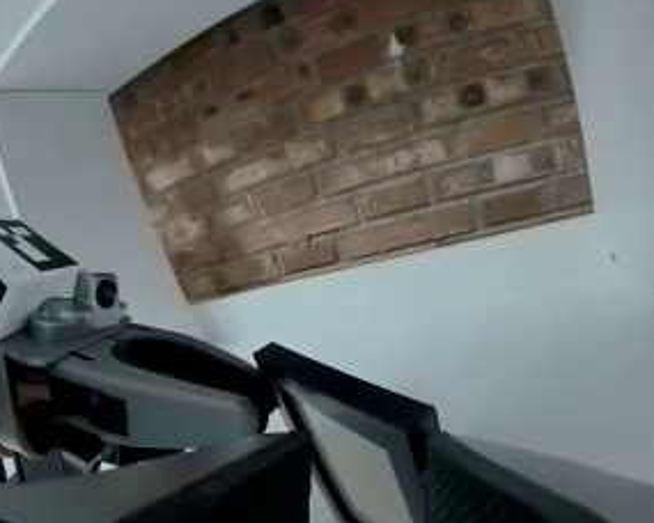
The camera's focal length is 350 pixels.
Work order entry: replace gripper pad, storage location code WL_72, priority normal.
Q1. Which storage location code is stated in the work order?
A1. WL_72

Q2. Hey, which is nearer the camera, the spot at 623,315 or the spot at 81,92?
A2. The spot at 623,315.

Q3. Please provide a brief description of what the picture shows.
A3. Grey and black mechanical gripper parts appear in the foreground, with a tilted panel of weathered brickwork set among pale, plain surfaces behind them.

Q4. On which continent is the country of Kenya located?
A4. Africa

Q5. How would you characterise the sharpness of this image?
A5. Somewhat soft and blurry

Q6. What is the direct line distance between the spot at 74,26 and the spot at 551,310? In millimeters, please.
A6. Approximately 682 millimeters.

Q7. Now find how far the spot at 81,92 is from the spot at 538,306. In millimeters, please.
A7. Approximately 777 millimeters.

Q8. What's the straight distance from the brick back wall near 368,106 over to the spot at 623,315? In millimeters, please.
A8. Approximately 463 millimeters.

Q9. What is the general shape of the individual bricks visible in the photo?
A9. Rectangular

